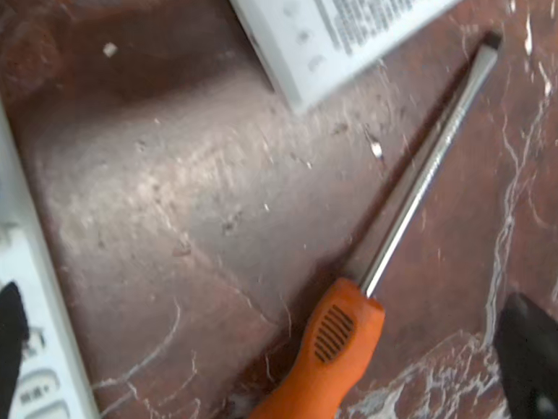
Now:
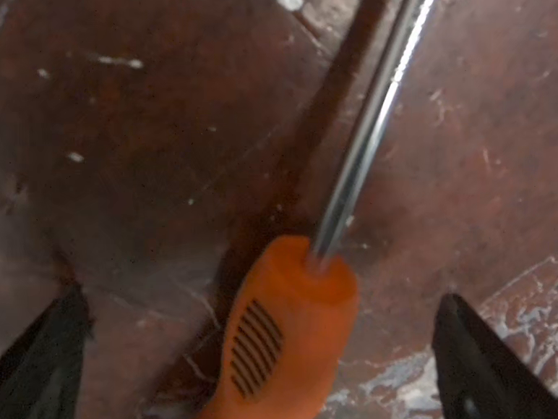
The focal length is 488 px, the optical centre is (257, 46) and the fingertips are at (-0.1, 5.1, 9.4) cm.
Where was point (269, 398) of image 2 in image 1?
[339, 363]
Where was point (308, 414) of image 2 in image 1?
[347, 389]
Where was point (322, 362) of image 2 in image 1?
[367, 343]
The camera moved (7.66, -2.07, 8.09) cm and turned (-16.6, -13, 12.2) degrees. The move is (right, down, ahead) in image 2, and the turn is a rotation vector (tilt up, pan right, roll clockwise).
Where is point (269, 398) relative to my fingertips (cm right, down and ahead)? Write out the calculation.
Same point in image 1: (339, 363)
Lens distortion: small
Corrected for the turn = (339, 363) rotated by (16.6, 13, -12.2) degrees = (490, 172)
Parallax in y = 172 - 398 = -226 px
Pixels from centre = 172 - 46 = 126 px
Depth = (focal length × move down - pixels from centre × move ahead) / parallax = (488 × (-2.07) - 126 × 8.09) / (-226) = (-1010.16 - 1019.34) / (-226) = -2029.5 / (-226) = 9.0 cm
Right of the camera ≈ 0.2 cm
Down from the camera ≈ 6.1 cm
From the fingertips = (right, down, depth) - fingertips = (0.2, 6.1, 9.0) - (-0.1, 5.1, 9.4) = (0.3, 1.0, -0.4) cm
Between the fingers? yes
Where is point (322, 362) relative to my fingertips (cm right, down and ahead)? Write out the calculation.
Same point in image 1: (367, 343)
Lens distortion: small
Corrected for the turn = (367, 343) rotated by (16.6, 13, -12.2) degrees = (517, 153)
Parallax in y = 153 - 362 = -209 px
Pixels from centre = 153 - 46 = 107 px
Depth = (focal length × move down - pixels from centre × move ahead) / parallax = (488 × (-2.07) - 107 × 8.09) / (-209) = (-1010.16 - 865.63) / (-209) = -1875.79 / (-209) = 9.0 cm
Right of the camera ≈ 1.2 cm
Down from the camera ≈ 5.5 cm
From the fingertips = (right, down, depth) - fingertips = (1.2, 5.5, 9.0) - (-0.1, 5.1, 9.4) = (1.3, 0.4, -0.4) cm
Between the fingers? yes
